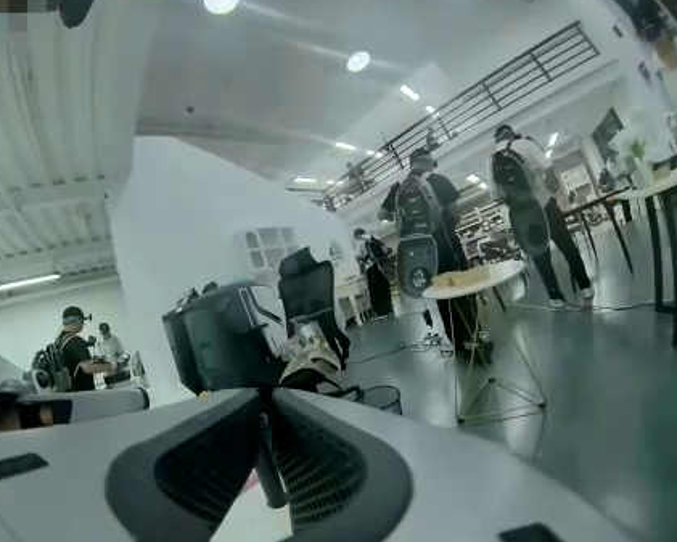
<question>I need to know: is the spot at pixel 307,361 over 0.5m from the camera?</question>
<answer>yes</answer>
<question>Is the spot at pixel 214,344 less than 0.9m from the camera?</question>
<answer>no</answer>
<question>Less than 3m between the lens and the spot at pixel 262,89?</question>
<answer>no</answer>
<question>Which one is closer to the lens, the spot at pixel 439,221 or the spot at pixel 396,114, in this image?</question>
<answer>the spot at pixel 439,221</answer>
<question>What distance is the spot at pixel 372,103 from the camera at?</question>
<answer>5.94m</answer>
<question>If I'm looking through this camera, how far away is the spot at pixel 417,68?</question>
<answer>4.96m</answer>
